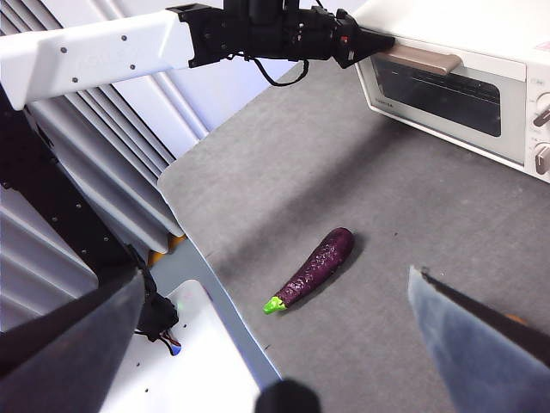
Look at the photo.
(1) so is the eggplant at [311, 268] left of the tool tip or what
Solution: No
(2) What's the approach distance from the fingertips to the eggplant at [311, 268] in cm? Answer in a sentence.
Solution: The gripper's remaining advance to be level with the eggplant at [311, 268] is 37.0 centimetres.
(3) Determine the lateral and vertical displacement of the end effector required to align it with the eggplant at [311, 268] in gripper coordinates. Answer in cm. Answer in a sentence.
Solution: The alignment correction needed for the eggplant at [311, 268] in the gripper's own frame is 4.4 centimetres right and 21.3 centimetres down.
